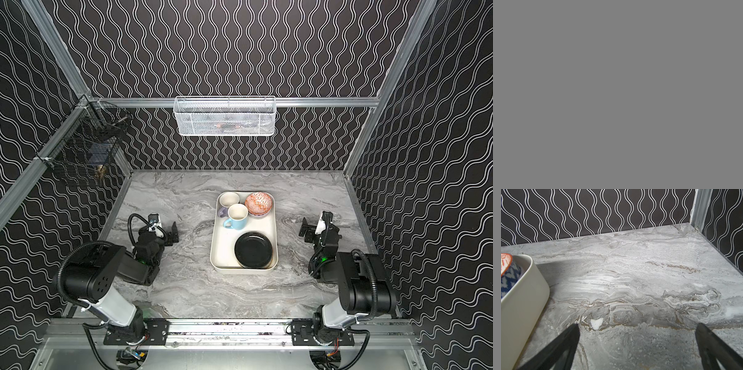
To line up with the blue-patterned bowl at pixel (501, 286), the gripper must shift left.
Only counting the approach direction, the blue-patterned bowl at pixel (501, 286) is forward of the fingertip plane by 7.2 centimetres.
